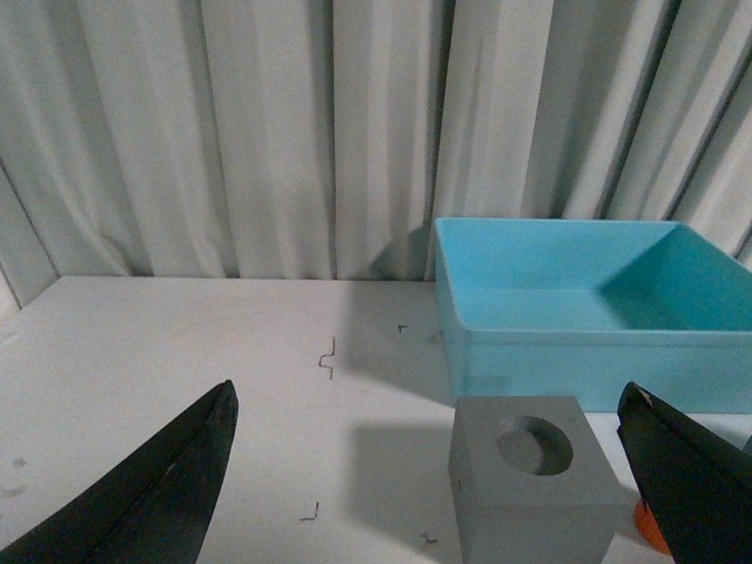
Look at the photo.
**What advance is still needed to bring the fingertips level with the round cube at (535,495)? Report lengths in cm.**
10.1

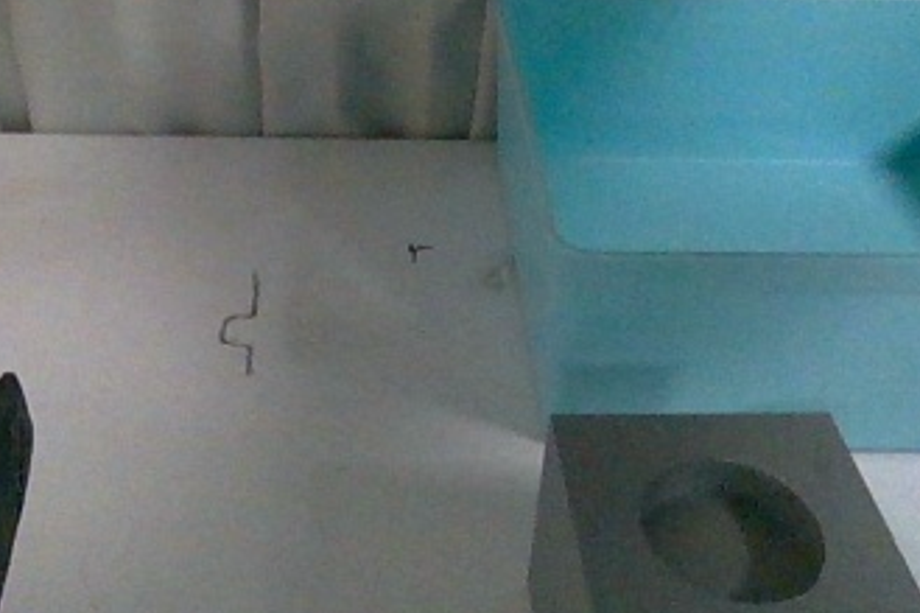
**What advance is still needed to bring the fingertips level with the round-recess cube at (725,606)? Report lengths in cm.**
11.4

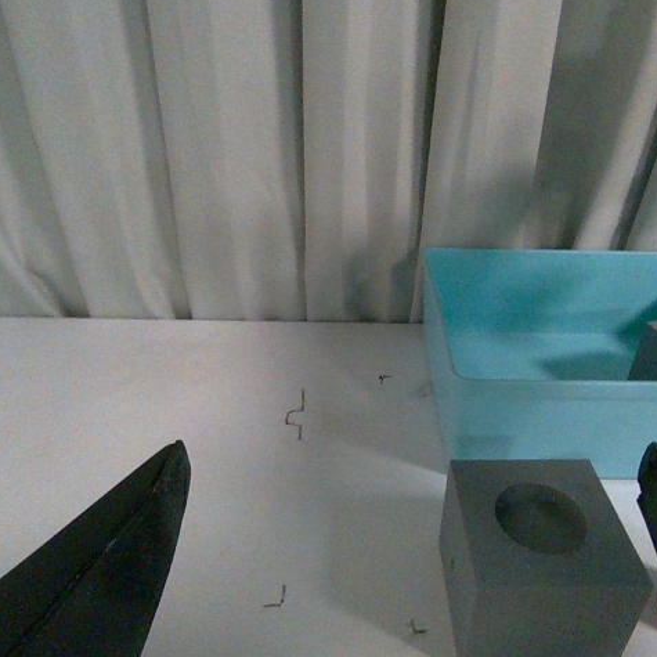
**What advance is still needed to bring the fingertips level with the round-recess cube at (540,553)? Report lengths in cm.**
11.2

